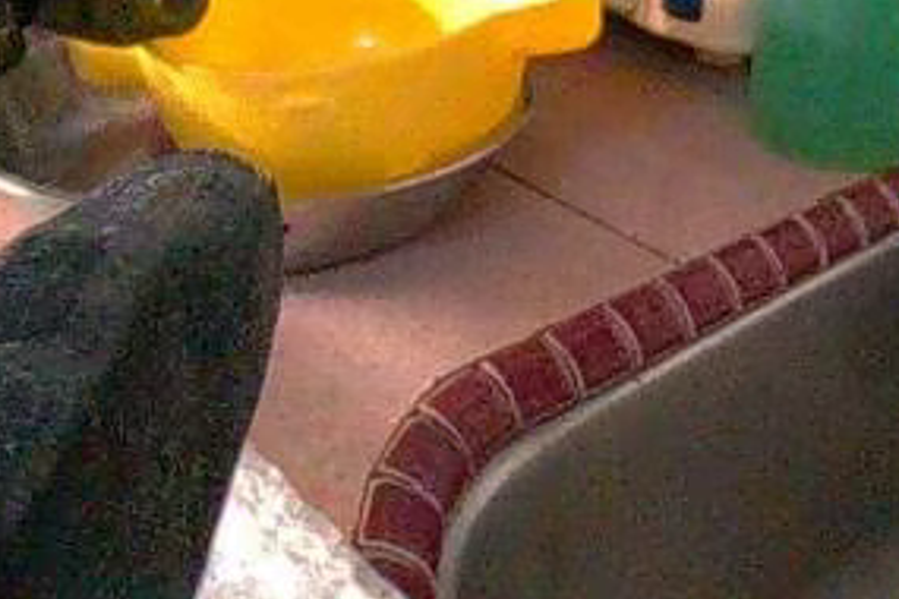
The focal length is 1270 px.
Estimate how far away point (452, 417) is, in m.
0.28
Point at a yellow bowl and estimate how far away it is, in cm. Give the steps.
Position in the image: (367, 102)
Endpoints: (154, 98), (600, 8)
Size in pixels = √((600 − 154)² + (98 − 8)²) = 455 px
Real size ≈ 12.0 cm
Distance from the camera = focal length × real size / size in pixels = 1270 × 12.0 / 455 = 33.5 cm
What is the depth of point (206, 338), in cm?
8.3
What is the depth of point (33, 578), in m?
0.06
